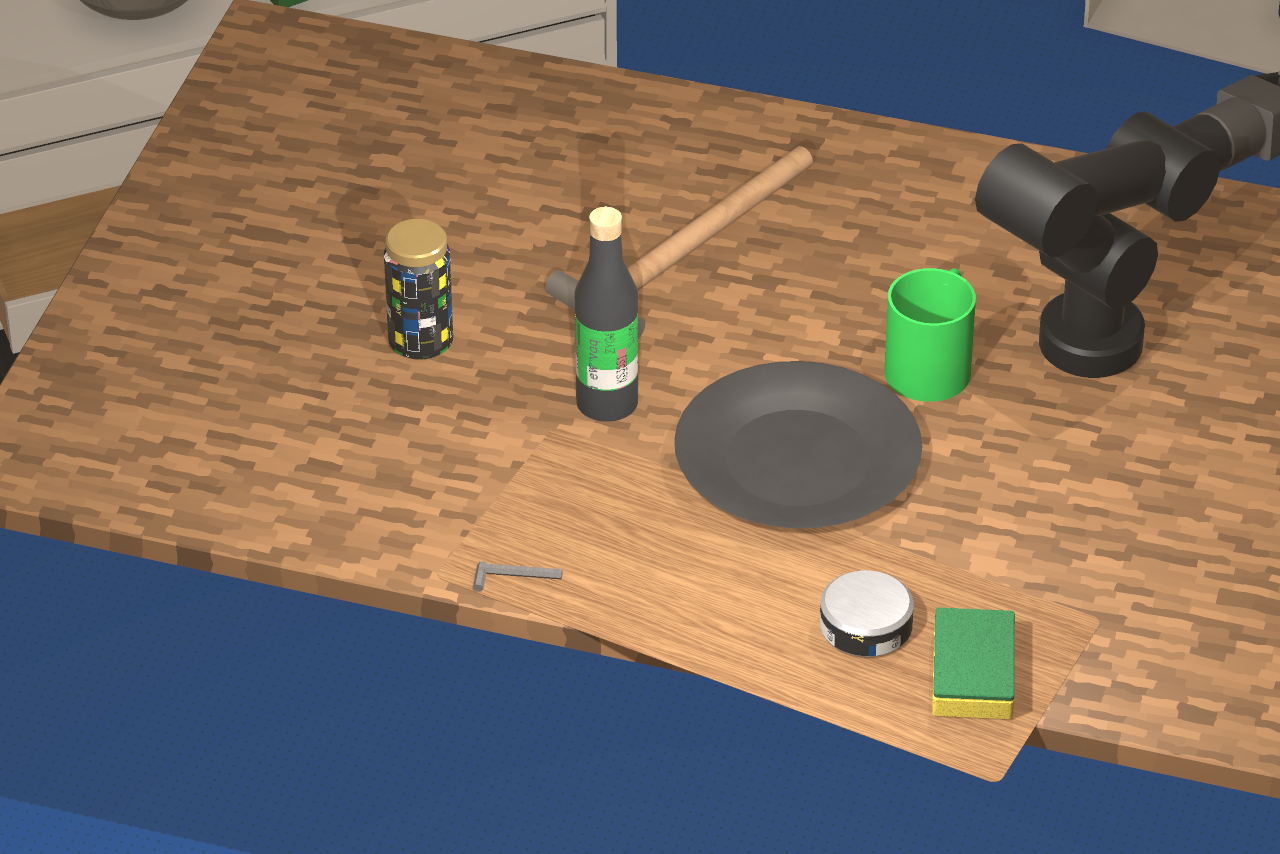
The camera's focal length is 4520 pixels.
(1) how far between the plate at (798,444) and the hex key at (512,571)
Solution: Just about 0.32 m.
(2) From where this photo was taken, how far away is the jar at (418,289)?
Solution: It's 4.35 m away.
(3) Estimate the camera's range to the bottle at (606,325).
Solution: The bottle at (606,325) sits about 4.27 m away.
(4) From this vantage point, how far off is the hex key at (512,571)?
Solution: 4.19 m.
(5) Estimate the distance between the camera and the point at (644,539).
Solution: The camera is 4.23 m from the point at (644,539).
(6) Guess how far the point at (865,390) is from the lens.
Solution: Depth: 4.36 m.
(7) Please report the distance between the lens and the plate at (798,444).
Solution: Somewhere near 4.32 m.
